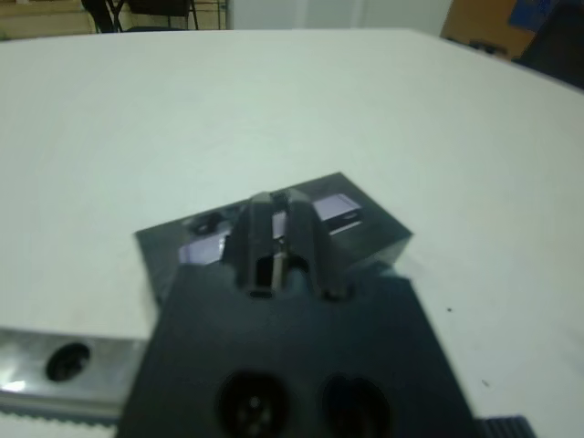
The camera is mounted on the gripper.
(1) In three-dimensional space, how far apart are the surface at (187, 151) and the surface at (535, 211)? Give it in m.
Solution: about 0.250 m
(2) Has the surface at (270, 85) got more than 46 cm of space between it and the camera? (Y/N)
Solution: N
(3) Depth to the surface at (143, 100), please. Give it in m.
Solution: about 0.256 m
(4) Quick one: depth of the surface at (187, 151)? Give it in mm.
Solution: about 203 mm
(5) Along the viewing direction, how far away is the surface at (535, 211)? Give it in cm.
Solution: about 18.1 cm
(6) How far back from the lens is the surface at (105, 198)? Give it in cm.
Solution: about 16.3 cm
